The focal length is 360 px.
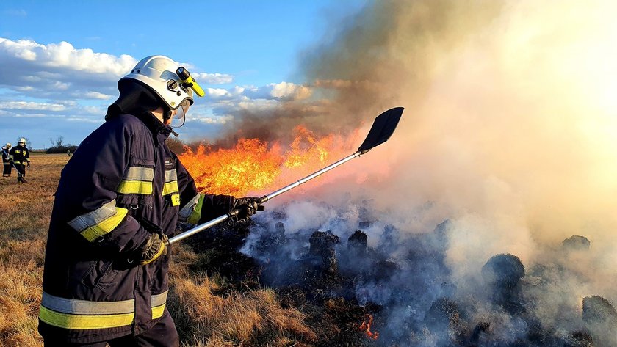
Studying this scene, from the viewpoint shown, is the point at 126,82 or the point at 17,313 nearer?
the point at 126,82

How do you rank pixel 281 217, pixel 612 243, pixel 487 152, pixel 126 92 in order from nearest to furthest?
pixel 126 92, pixel 612 243, pixel 281 217, pixel 487 152

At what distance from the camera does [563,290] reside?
16.8 ft

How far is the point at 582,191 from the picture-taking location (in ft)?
30.4

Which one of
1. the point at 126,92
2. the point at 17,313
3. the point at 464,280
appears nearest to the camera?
the point at 126,92

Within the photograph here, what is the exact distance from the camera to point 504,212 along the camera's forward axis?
865 centimetres

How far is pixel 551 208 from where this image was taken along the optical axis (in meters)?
9.09

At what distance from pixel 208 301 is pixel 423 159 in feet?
30.6

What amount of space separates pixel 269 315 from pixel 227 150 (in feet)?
31.6

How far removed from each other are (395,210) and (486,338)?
18.6ft

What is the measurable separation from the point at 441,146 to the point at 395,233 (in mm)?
5457

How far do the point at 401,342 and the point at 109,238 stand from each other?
382 centimetres

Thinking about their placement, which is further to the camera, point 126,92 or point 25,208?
point 25,208

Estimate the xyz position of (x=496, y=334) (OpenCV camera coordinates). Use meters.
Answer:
(2.38, 2.03, 4.50)

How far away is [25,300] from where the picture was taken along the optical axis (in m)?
5.03

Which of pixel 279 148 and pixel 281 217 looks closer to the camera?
pixel 281 217

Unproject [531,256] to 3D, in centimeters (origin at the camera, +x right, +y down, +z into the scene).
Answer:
(430, 160, 688)

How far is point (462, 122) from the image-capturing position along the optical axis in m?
12.0

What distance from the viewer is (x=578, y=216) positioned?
28.9 feet

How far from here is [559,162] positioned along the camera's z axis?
32.0ft

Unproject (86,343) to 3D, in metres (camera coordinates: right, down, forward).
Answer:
(-1.32, 1.01, 2.12)

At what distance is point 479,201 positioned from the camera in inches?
368

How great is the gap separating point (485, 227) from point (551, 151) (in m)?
4.48
